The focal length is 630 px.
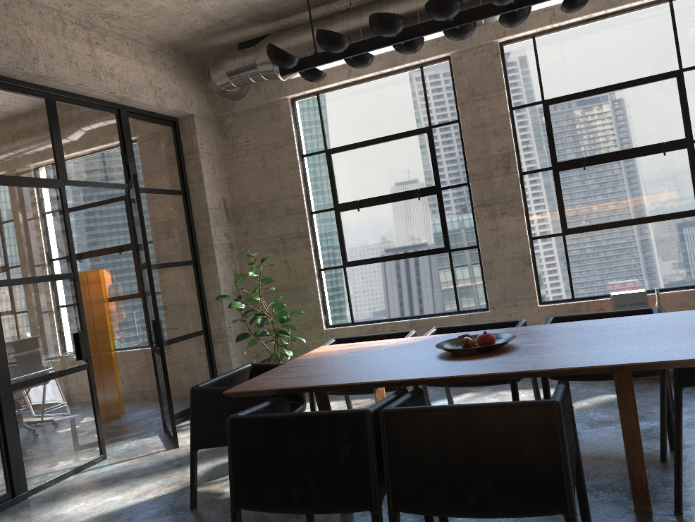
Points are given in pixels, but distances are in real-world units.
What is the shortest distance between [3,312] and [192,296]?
2.26m

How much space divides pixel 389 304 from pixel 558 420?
431 cm

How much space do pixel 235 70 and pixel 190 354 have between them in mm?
2908

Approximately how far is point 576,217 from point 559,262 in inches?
17.3

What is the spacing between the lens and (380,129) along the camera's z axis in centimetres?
646

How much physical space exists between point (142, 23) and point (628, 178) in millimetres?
4679

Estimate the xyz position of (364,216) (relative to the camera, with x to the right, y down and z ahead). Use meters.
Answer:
(0.18, -0.46, 6.58)

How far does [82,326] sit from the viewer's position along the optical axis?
516 cm

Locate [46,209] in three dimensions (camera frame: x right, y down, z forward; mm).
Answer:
(-2417, -415, 5001)

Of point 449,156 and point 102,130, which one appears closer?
point 102,130

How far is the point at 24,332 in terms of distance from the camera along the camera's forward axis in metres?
4.66

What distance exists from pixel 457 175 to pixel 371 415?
160 inches

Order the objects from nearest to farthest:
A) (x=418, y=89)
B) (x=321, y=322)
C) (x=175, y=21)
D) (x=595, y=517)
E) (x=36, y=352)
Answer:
(x=595, y=517) < (x=36, y=352) < (x=175, y=21) < (x=418, y=89) < (x=321, y=322)

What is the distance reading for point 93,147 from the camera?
5.58 metres

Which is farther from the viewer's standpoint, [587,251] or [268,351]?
[268,351]

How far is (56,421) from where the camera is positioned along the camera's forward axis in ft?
15.8

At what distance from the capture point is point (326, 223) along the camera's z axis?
6.75 metres

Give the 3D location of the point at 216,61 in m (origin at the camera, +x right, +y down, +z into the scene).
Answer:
(-1.33, -2.03, 6.35)

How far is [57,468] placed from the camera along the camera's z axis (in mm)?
4759

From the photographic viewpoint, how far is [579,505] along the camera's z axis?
2.80 m

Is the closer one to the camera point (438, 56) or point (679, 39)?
point (679, 39)

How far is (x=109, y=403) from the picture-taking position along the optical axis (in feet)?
22.5

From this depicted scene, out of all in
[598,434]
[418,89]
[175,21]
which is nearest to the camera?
[598,434]
